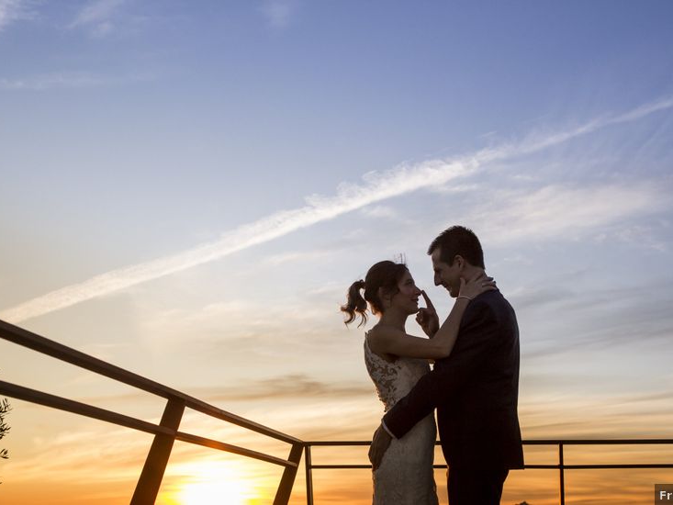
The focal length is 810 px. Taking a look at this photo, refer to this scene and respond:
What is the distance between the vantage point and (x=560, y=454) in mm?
7109

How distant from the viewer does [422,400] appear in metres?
3.68

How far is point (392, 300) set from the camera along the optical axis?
4357 mm

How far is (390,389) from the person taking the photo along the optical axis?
167 inches

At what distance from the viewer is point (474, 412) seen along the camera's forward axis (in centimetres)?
344

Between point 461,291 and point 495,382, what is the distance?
471 millimetres

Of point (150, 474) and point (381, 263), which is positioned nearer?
point (150, 474)

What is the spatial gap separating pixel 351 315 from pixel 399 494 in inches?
38.9

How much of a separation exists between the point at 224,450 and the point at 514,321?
175 centimetres

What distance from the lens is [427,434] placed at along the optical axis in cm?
417

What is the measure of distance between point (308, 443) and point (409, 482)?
3093mm

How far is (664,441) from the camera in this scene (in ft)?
23.4

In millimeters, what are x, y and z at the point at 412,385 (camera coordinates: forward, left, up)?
(4212, -396, -689)

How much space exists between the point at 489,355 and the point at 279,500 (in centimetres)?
347

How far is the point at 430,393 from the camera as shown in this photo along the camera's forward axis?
359 cm

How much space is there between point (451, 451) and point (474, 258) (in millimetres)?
905

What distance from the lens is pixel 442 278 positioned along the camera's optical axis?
3848 millimetres

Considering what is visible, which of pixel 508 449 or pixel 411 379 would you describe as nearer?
pixel 508 449

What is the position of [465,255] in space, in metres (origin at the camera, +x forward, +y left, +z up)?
(3.80, -0.61, -0.02)

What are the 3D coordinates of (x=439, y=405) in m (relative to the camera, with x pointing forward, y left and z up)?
(3.58, -0.45, -0.67)
